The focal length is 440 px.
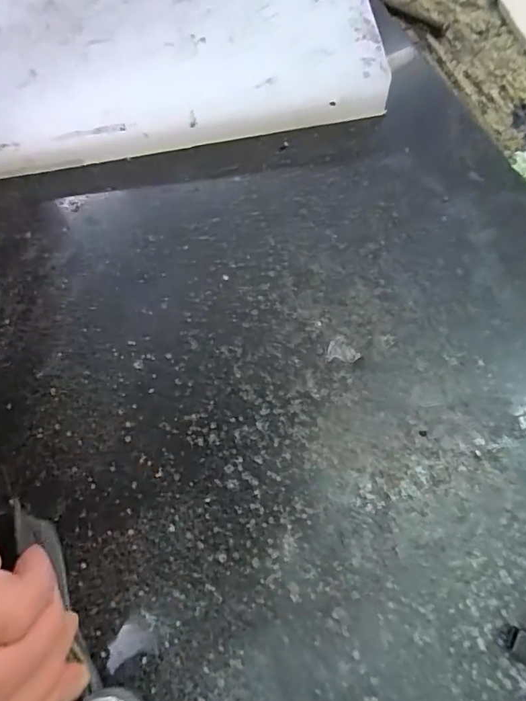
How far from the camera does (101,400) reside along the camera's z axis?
206 mm

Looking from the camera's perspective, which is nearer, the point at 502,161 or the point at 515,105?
the point at 502,161

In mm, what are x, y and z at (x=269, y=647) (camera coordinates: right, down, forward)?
(2, 111, 178)

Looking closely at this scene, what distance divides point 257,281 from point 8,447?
139 mm

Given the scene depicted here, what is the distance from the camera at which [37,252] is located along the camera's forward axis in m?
0.23

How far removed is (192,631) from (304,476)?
0.07m

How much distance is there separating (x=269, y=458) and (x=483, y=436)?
0.296 ft

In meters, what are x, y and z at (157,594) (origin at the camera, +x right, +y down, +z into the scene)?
(-0.042, 0.096, 0.185)

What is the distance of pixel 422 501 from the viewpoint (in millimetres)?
186

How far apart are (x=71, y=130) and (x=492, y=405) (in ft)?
0.80

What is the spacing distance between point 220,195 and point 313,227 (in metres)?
0.05

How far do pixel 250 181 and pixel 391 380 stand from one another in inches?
5.02

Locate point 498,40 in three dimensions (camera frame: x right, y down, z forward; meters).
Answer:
(0.159, -0.210, 0.277)

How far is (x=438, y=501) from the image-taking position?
0.19m

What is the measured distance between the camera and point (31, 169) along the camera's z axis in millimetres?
235

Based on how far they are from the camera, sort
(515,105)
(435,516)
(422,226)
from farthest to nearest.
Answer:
(515,105) → (422,226) → (435,516)

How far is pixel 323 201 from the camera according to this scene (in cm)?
22.1

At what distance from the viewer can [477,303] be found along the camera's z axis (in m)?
0.20

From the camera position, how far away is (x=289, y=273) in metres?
0.21

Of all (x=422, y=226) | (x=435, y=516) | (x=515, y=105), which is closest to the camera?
(x=435, y=516)

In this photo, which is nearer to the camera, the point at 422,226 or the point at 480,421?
the point at 480,421

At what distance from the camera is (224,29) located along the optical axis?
0.22 meters
